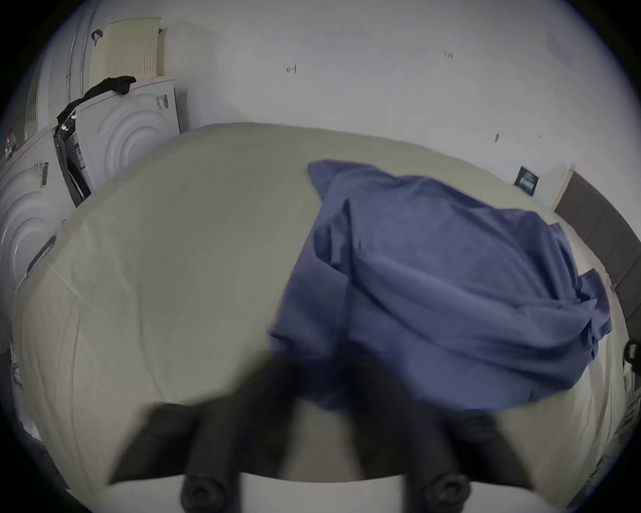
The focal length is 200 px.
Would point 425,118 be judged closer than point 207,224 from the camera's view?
No

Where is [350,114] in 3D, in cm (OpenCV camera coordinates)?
(12.7, -61.4, 71.0)

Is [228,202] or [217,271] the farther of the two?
[228,202]

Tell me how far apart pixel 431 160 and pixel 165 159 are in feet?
2.601

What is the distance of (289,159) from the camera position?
37.0 centimetres

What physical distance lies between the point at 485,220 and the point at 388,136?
69.5 cm

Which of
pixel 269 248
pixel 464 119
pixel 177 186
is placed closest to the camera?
pixel 269 248

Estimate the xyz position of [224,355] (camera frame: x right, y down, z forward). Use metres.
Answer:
(-0.066, 0.067, 0.115)

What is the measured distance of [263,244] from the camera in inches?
7.52

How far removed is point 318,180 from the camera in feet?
0.940

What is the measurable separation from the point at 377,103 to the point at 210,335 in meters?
0.933

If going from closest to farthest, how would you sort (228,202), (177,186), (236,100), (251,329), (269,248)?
(251,329) < (269,248) < (228,202) < (177,186) < (236,100)

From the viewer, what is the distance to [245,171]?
1.041 ft

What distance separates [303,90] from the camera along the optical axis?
668 mm

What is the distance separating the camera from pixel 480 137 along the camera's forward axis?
604 mm

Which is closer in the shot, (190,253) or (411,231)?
(190,253)

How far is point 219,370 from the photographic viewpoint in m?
0.107

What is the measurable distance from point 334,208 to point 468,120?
0.919 m

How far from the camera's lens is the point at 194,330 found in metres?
0.124

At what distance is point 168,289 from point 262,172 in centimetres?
24.9

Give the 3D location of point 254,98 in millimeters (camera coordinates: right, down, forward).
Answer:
(-315, -750, 715)

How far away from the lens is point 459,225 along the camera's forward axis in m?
0.217

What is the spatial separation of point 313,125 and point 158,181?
70.5 centimetres
